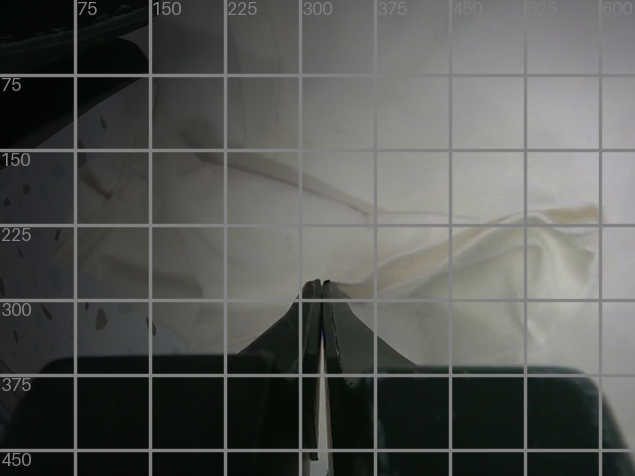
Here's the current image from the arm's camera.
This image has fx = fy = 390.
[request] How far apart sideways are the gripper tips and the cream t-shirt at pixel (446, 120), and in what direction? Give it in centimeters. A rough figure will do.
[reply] right by 5
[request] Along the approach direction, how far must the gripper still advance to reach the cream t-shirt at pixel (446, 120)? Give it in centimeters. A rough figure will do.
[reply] 5
